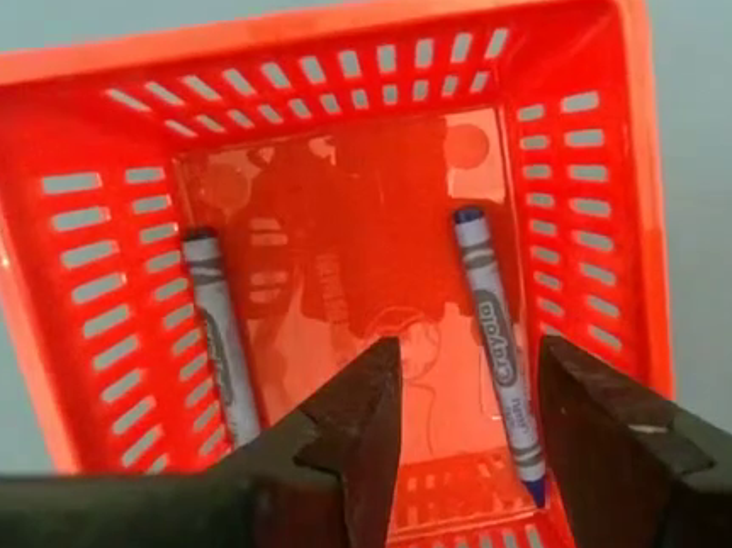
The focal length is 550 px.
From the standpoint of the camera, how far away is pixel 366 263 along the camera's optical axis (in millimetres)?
151

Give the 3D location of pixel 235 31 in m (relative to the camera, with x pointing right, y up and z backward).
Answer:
(-0.020, 0.038, -0.088)

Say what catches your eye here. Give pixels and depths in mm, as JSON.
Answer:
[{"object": "red basket", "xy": [596, 170], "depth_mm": 102}]

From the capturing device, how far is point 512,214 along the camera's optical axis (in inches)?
5.73

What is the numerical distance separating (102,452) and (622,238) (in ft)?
0.351

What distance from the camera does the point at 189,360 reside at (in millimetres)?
145

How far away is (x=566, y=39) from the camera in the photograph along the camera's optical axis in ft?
0.323

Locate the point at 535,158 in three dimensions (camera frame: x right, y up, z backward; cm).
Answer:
(4.1, 2.8, -12.9)

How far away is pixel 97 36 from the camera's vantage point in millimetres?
145

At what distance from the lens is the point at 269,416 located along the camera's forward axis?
0.527ft

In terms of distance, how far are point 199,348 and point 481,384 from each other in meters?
0.077

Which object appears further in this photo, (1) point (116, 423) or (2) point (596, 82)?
(1) point (116, 423)

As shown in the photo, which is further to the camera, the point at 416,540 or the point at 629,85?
the point at 416,540

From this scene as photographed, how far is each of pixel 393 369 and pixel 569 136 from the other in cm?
6.3

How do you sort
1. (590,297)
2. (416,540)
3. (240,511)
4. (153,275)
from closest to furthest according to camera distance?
(240,511) < (590,297) < (153,275) < (416,540)

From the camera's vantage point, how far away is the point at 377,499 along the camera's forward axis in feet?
0.252

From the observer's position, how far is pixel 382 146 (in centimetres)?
14.4
